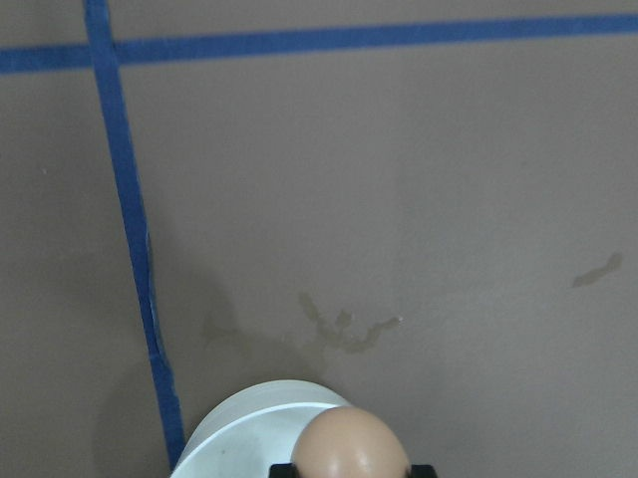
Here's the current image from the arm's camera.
- The surface at 13,291 — depth?
A) 0.10 m
B) 0.42 m
C) 0.87 m
D) 0.21 m
- D
- Find the depth of the surface at 223,157.
A) 0.10 m
B) 0.22 m
- B
- distance from camera to the surface at 488,76?
A) 0.24 m
B) 0.12 m
- A
- Is it more than 0.4 m from the camera to the surface at 63,273?
A) No
B) Yes
- A
- Is it the surface at 624,46 or the surface at 22,215 that's closer to the camera?
A) the surface at 22,215
B) the surface at 624,46
- A
- How much distance separates the camera from the surface at 363,156?
A) 0.13 m
B) 0.23 m
- B
